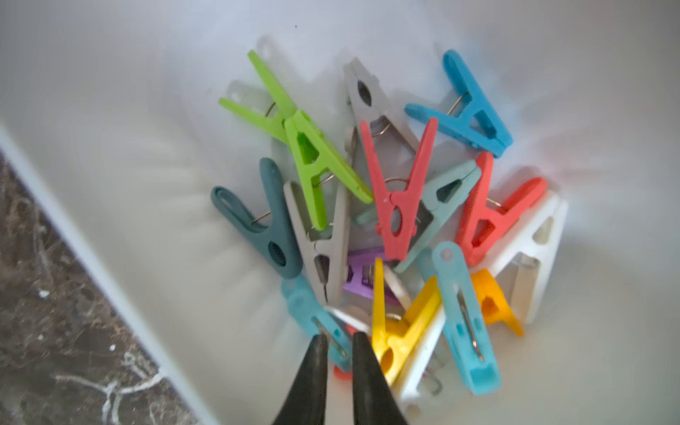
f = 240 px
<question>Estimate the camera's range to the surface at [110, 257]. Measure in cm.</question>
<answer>7.3 centimetres</answer>
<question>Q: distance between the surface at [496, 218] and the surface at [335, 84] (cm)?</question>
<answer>9.7 centimetres</answer>
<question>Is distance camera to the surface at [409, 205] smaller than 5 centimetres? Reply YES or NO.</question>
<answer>NO</answer>
